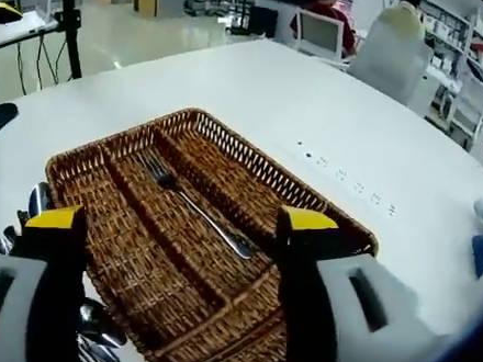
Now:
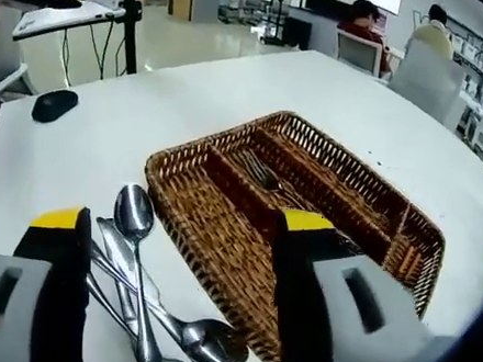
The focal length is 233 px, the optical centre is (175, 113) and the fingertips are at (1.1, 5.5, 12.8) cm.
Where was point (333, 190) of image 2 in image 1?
[220, 187]
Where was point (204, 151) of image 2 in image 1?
[101, 152]
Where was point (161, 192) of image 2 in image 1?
[64, 189]
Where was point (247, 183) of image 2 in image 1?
[127, 181]
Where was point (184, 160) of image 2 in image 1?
[85, 160]
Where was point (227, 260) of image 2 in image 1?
[112, 249]
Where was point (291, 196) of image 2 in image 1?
[185, 193]
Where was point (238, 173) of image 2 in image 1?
[121, 172]
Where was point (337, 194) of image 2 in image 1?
[224, 192]
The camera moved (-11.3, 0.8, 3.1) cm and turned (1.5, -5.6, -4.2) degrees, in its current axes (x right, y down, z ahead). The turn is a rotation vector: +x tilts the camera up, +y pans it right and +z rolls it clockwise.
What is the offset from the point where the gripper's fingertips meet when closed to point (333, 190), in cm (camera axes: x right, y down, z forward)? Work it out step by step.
Same point in image 1: (220, 187)
Lens distortion: too large to triangulate
Estimated depth ≈ 21.6 cm
Right of the camera ≈ 18.4 cm
Down from the camera ≈ 9.0 cm
From the fingertips = (right, down, depth) − fingertips = (18.4, 9.0, 21.6) − (1.1, 5.5, 12.8) = (17.3, 3.5, 8.8) cm
Between the fingers? no
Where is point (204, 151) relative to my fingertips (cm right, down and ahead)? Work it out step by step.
Same point in image 1: (101, 152)
Lens distortion: small
Corrected for the turn = (101, 152) rotated by (-1.5, 5.6, 4.2) degrees = (122, 153)
Parallax in x = 122 − 204 = -82 px
Pixels from centre = 122 − 175 = -53 px
Depth = (focal length × move right − pixels from centre × move ahead) ÷ parallax = (233 × (-11.3) − (-53) × 3.1) ÷ (-82) = (-2632.9 − (-164.3)) ÷ (-82) = -2468.6 ÷ (-82) = 30.1 cm
Right of the camera = (x − centre x) × depth ÷ focal length = (204 − 175) × 30.1 ÷ 233 = 3.7 cm
Down from the camera = (y − centre y) × depth ÷ focal length = (151 − 113) × 30.1 ÷ 233 = 4.9 cm
From the fingertips = (right, down, depth) − fingertips = (3.7, 4.9, 30.1) − (1.1, 5.5, 12.8) = (2.6, -0.6, 17.3) cm
Between the fingers? no
